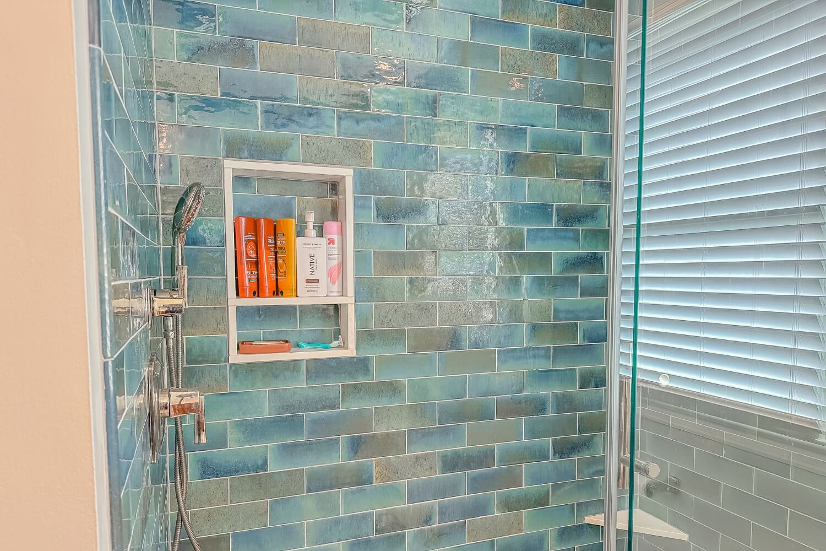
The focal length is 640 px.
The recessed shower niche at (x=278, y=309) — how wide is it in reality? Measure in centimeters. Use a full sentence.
The recessed shower niche at (x=278, y=309) has a width of 32.4 centimeters.
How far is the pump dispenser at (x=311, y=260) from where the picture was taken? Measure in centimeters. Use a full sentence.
The pump dispenser at (x=311, y=260) lies at roughly 162.8 centimeters from the camera.
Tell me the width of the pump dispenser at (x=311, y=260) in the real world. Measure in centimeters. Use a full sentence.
Measured across, the pump dispenser at (x=311, y=260) comes to 7.6 centimeters.
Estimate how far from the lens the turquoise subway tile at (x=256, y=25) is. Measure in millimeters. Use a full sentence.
The turquoise subway tile at (x=256, y=25) sits 1595 millimeters from the camera.
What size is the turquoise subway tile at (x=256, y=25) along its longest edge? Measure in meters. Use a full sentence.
The real-world length of the turquoise subway tile at (x=256, y=25) comes to approximately 0.194 meters.
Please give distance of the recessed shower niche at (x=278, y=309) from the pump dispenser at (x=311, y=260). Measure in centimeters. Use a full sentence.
As the crow flies, the recessed shower niche at (x=278, y=309) to the pump dispenser at (x=311, y=260) is 15.7 centimeters.
